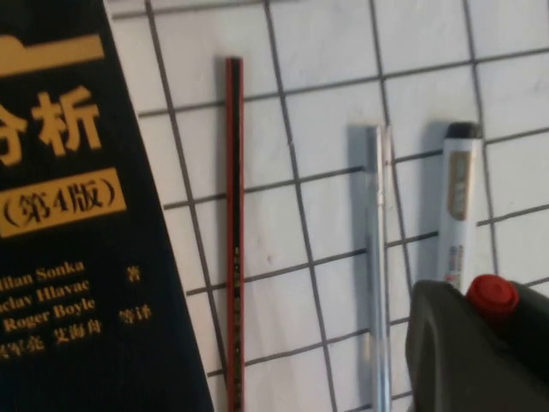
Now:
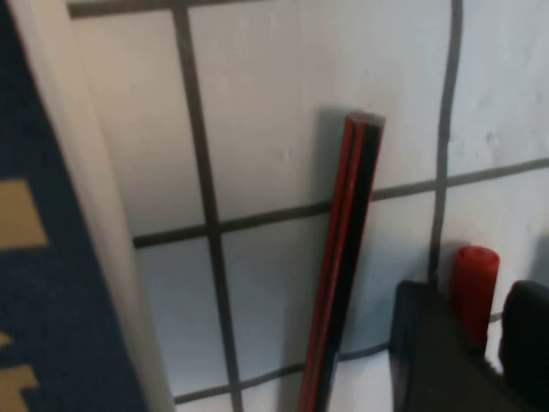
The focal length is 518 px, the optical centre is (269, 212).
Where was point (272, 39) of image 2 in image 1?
[187, 31]
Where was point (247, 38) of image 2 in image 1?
[176, 31]
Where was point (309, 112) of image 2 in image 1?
[206, 62]
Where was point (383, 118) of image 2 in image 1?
[241, 66]
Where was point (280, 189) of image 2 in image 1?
[198, 97]
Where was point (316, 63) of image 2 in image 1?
[207, 41]
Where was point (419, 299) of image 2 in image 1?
on the gripper
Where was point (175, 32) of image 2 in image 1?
[148, 29]
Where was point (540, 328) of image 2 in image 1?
on the gripper
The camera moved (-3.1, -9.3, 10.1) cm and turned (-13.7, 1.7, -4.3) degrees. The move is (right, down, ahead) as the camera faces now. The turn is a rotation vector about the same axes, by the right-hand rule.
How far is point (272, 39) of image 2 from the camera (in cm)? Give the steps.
Match in image 1: (187, 31)
Lens distortion: small
With the camera's turn undone = (187, 31) rotated by (13.7, -1.7, 4.3) degrees = (180, -133)
Disparity in y = -133 - 39 = -172 px
Pixels from centre = -133 - 212 = -345 px
Depth = (focal length * move down - pixels from centre * move ahead) / disparity = (518 * (-9.3) - (-345) * 10.1) / (-172) = (-4817.4 - (-3484.5)) / (-172) = -1332.9 / (-172) = 7.7 cm
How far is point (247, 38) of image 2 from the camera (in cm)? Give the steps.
Match in image 1: (176, 31)
Lens distortion: small
With the camera's turn undone = (176, 31) rotated by (13.7, -1.7, 4.3) degrees = (168, -134)
Disparity in y = -134 - 38 = -172 px
Pixels from centre = -134 - 212 = -346 px
Depth = (focal length * move down - pixels from centre * move ahead) / disparity = (518 * (-9.3) - (-346) * 10.1) / (-172) = (-4817.4 - (-3494.6)) / (-172) = -1322.8 / (-172) = 7.7 cm
